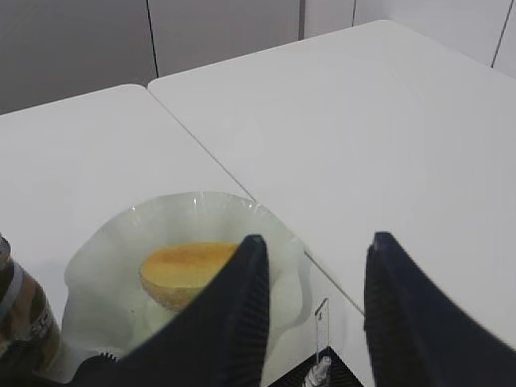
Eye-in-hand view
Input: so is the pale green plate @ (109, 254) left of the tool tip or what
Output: Yep.
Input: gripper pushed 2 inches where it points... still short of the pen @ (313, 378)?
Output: Yep.
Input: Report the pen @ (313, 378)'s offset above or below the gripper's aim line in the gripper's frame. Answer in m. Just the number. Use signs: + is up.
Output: -0.193
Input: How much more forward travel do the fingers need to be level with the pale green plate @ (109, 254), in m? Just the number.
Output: 0.305
